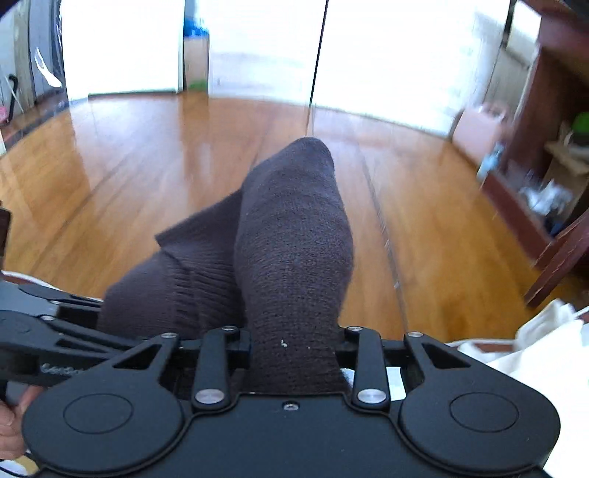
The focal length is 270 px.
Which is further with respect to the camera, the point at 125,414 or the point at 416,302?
the point at 416,302

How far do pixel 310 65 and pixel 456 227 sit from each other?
0.825 meters

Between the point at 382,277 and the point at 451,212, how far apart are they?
0.327 meters

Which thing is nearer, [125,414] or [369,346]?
[125,414]

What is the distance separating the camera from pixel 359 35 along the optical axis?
2.571ft

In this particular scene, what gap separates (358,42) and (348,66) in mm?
112

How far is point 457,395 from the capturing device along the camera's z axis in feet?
0.172

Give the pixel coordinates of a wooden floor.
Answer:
(110, 165)

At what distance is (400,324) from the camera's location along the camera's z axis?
36.4 centimetres

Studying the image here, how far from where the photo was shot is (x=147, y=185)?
546 mm

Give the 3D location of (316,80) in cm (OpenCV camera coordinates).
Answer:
(7.8, -69.9, 94.7)

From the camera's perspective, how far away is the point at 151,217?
0.476 m

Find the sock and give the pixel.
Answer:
(294, 228)

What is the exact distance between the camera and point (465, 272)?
45.8 cm

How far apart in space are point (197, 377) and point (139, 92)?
1.533 m

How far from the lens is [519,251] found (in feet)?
1.759

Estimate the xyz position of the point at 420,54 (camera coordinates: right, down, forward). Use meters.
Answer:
(0.485, -0.784, 0.789)

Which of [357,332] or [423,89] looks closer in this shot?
[357,332]

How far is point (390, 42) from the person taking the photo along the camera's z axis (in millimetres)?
780
